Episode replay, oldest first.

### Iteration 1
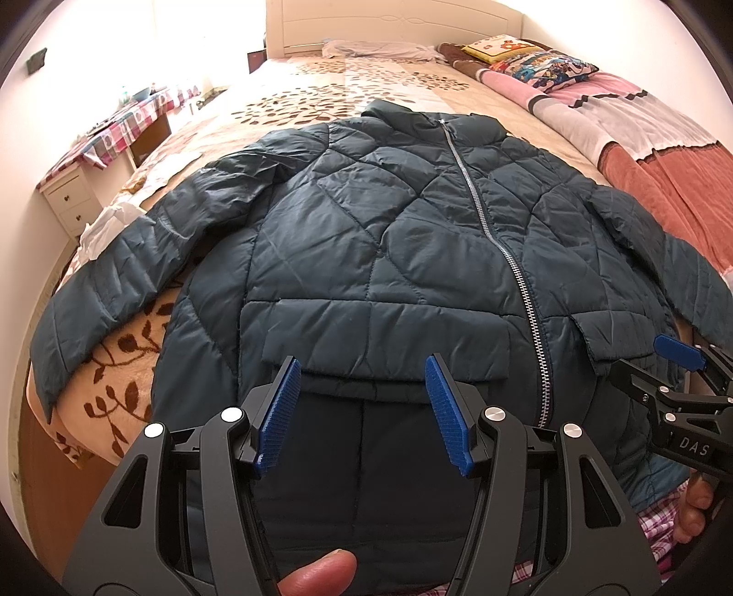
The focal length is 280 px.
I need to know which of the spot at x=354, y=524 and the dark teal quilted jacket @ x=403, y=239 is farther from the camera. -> The dark teal quilted jacket @ x=403, y=239.
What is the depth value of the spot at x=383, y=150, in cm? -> 32.8 cm.
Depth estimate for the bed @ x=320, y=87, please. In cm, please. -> 63.4 cm.

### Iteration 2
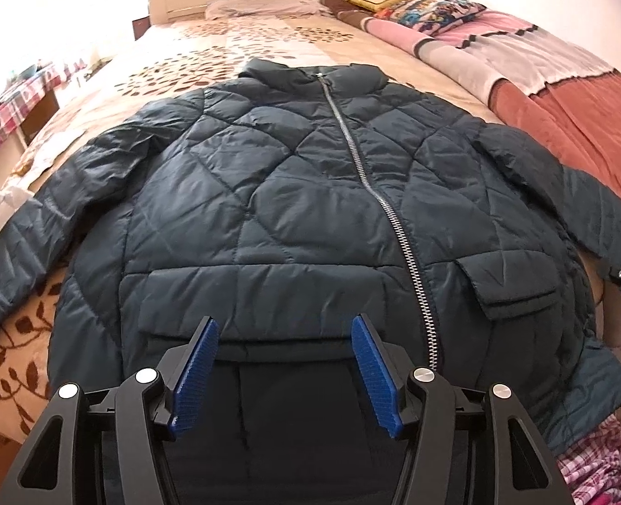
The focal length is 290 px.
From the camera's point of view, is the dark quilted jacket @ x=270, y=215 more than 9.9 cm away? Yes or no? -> Yes.

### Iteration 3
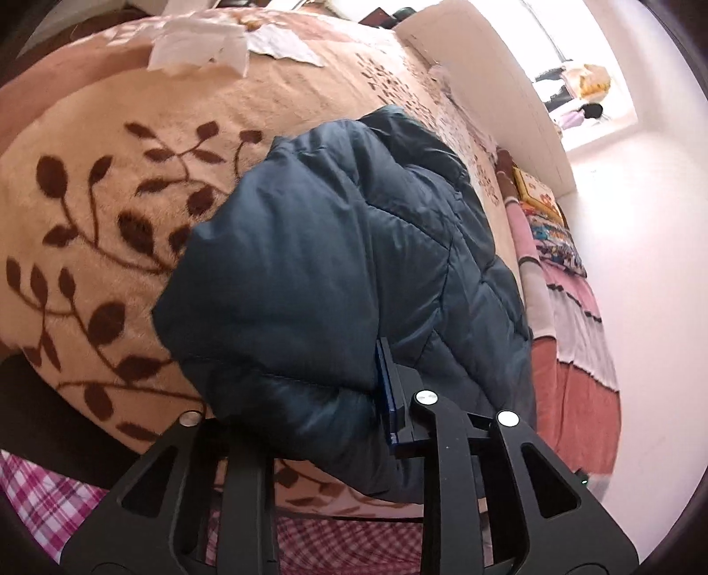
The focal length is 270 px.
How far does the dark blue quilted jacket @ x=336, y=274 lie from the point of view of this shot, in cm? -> 9.4 cm.
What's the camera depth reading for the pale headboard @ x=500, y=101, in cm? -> 129.4 cm.
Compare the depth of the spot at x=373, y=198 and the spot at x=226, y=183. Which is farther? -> The spot at x=226, y=183.
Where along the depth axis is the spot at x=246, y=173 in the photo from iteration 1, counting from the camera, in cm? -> 25.1 cm.

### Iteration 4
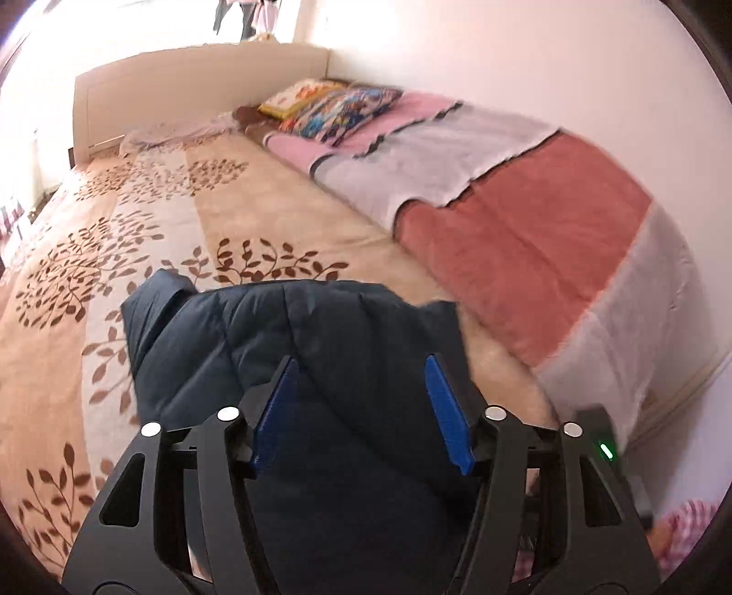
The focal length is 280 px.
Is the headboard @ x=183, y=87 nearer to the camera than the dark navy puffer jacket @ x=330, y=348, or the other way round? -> The dark navy puffer jacket.
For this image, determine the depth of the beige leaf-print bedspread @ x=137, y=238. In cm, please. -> 42.8 cm.
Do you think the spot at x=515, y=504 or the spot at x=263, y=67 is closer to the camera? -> The spot at x=515, y=504.
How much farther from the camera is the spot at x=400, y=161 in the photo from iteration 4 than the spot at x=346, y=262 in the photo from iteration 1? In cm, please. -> 49.7 cm.
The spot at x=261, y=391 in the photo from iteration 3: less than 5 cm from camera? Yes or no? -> No.
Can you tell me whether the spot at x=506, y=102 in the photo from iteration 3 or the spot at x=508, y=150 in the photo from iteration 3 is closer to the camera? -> The spot at x=506, y=102 in the photo from iteration 3.
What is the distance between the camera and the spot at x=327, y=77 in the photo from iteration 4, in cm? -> 154.2 cm.
